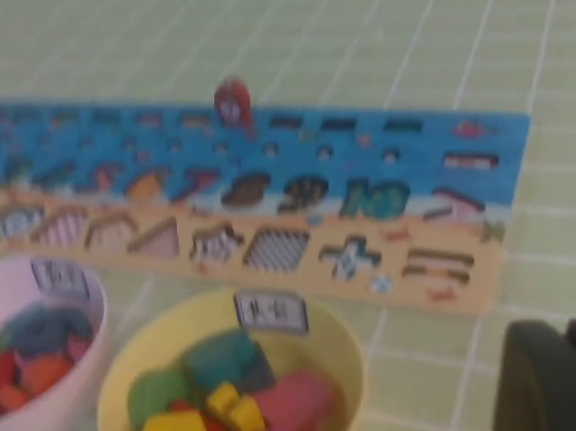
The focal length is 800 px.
> Give the depth of the yellow bowl at (121, 389) relative to the camera. I need it in millimetres. Tell me briefly.
Approximately 390 mm.
> Compute the depth of the surface at (37, 403) in camera coordinates. I need it in millimetres. Answer in a sentence.
I'd say 381 mm.
> What depth does the camera see the surface at (440, 51) at in millimetres? Tell me briefly.
Looks like 652 mm.
> how far away is the surface at (407, 395) from the camera in this shot
I need it in millimetres. Tell me briefly.
Roughly 408 mm from the viewpoint.
> Do you think the surface at (563, 136) or the surface at (220, 301) is closer to the camera? Answer in a sentence.
The surface at (220, 301) is closest.
